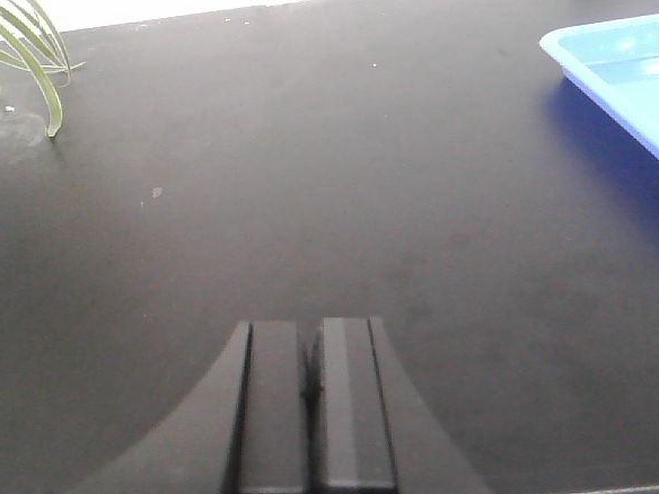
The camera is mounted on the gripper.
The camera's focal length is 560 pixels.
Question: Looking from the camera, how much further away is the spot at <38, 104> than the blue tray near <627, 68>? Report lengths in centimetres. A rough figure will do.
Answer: About 9 centimetres further away.

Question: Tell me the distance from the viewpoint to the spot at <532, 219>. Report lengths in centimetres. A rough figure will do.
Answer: Estimated at 34 centimetres.

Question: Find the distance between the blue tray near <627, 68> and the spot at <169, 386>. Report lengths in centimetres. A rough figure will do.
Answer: Somewhere around 45 centimetres.

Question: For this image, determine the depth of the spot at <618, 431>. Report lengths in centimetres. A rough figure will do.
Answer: 23 centimetres or so.

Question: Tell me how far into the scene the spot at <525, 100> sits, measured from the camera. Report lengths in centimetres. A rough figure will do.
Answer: The depth is 45 centimetres.

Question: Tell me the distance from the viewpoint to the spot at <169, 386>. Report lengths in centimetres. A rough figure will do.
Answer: It's roughly 27 centimetres from the lens.

